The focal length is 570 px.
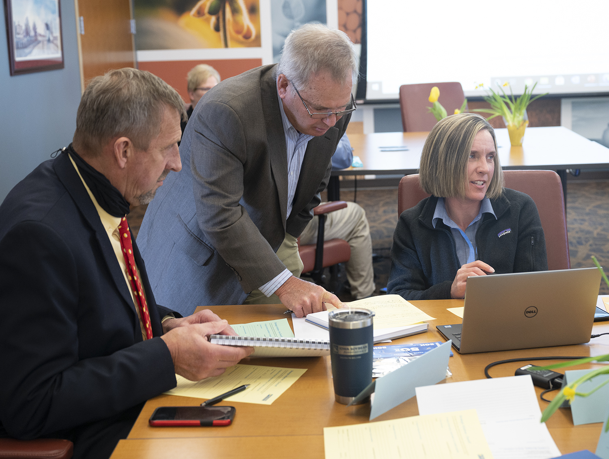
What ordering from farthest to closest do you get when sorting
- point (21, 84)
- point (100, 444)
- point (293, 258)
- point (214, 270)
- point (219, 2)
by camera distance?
point (219, 2), point (21, 84), point (293, 258), point (214, 270), point (100, 444)

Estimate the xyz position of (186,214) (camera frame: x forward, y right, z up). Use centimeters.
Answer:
(173, -36, 5)

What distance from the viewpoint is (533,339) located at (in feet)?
3.92

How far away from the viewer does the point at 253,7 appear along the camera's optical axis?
219 inches

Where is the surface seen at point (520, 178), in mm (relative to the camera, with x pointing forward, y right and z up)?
(1934, 740, 174)

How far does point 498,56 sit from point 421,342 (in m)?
5.12

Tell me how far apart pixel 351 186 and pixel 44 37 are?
3428mm

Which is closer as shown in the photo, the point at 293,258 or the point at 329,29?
the point at 329,29

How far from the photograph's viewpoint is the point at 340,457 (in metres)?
0.84

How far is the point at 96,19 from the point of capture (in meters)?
4.52

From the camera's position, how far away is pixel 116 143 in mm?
1094

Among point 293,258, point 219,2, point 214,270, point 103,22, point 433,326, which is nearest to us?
point 433,326

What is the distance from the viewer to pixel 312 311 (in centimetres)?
140

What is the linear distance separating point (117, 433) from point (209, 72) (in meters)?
3.47

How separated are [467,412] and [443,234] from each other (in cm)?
92

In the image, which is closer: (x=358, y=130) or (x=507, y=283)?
(x=507, y=283)

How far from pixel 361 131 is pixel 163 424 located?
17.1ft

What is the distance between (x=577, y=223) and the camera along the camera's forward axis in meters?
4.68

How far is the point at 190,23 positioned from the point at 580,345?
523 centimetres

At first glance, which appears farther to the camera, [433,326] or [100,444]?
[433,326]

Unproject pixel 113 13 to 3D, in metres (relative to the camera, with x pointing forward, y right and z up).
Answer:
(4.93, -1.67, 1.89)

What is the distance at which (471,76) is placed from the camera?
568 centimetres

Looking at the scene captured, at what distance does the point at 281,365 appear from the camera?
3.84 feet
